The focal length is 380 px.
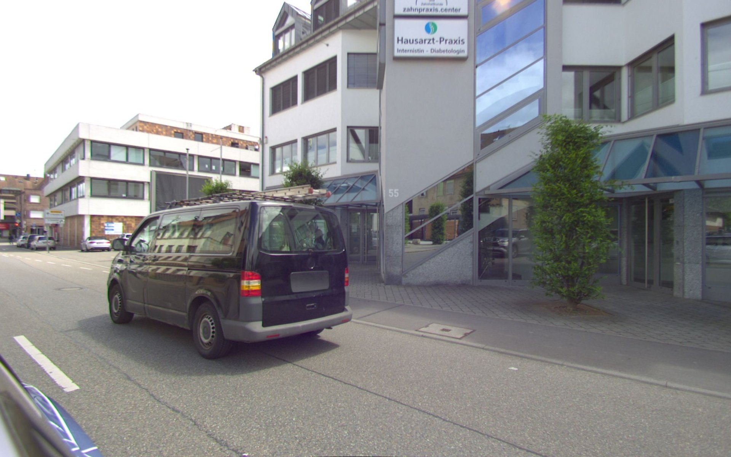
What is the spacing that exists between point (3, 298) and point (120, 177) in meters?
34.8

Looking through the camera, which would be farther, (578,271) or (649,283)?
(649,283)

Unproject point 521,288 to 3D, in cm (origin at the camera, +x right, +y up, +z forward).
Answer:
(417, -154, 983)

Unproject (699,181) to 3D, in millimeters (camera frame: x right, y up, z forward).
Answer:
(7463, 968, 8334)

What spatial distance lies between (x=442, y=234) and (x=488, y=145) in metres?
22.9

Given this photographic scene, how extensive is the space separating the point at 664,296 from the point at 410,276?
5.89 meters

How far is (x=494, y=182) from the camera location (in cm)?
1019

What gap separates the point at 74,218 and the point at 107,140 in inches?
423

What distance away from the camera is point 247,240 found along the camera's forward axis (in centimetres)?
432

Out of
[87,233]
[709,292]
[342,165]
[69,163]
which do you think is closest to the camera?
[709,292]

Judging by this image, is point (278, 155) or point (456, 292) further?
point (278, 155)

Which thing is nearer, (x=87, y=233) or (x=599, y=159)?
(x=599, y=159)

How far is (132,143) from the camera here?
131 ft

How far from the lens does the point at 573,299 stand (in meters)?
7.19

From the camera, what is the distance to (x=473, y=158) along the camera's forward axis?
1019cm

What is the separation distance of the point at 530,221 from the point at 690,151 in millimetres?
4034

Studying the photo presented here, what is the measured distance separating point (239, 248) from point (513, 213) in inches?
315

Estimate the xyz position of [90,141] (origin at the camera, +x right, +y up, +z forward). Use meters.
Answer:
(-26.81, 8.27, 37.77)

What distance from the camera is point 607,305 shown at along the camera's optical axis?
25.0 ft

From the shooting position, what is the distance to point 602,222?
692 centimetres

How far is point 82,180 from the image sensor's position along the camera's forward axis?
1532 inches

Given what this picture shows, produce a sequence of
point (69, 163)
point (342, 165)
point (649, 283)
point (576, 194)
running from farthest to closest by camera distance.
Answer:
point (69, 163) → point (342, 165) → point (649, 283) → point (576, 194)

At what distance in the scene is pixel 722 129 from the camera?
26.9 feet
